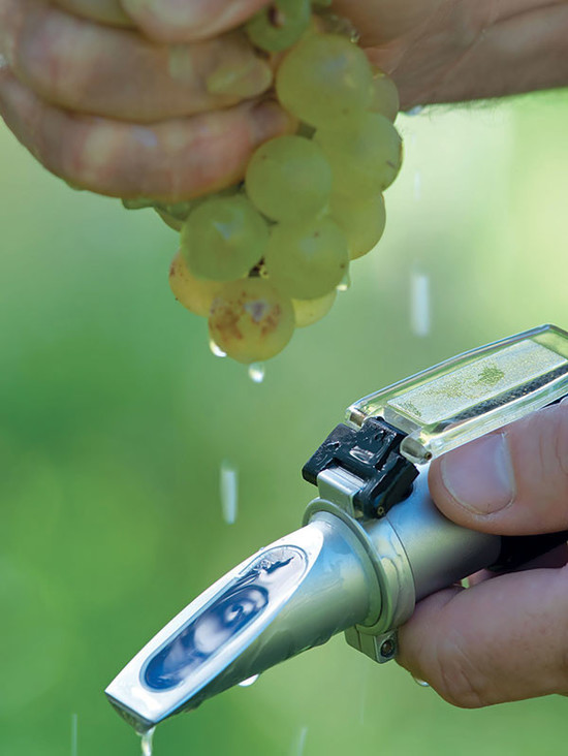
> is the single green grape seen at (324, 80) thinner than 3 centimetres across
yes
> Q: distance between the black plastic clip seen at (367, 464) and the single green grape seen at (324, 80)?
8.0 centimetres
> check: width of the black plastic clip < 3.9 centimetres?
yes
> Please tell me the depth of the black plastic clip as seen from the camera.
33.4 centimetres
